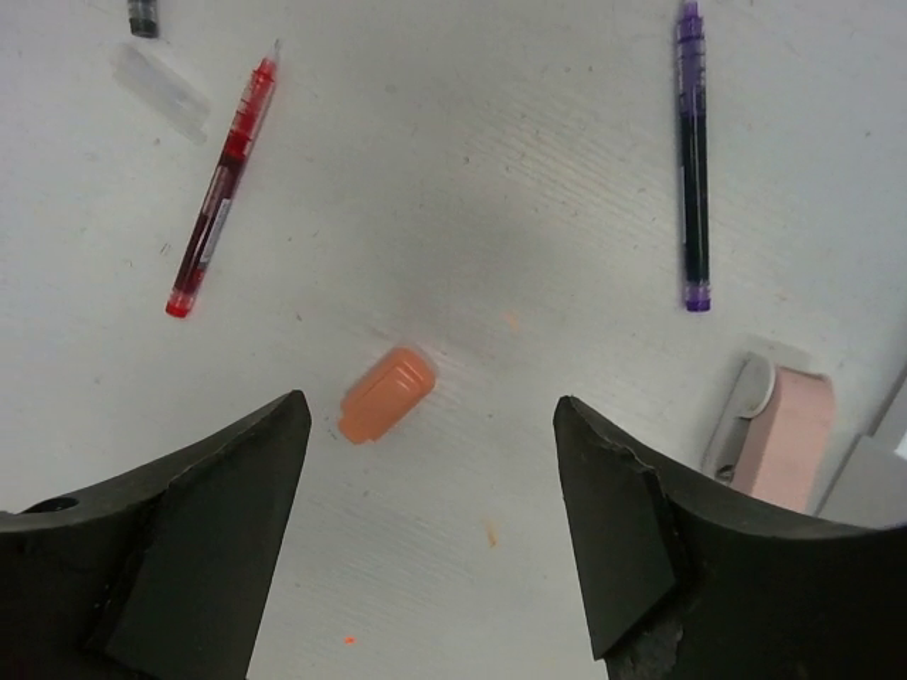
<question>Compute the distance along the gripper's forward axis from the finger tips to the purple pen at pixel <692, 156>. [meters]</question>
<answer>0.111 meters.</answer>
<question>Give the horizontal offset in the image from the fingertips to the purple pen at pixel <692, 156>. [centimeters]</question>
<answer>Right 9.7 centimeters.</answer>
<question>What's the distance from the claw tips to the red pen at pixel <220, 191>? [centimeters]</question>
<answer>14.7 centimeters.</answer>
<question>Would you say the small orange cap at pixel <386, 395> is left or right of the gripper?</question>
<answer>Left.</answer>
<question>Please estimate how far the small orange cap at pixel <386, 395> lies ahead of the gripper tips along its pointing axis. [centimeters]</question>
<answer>5.5 centimeters.</answer>
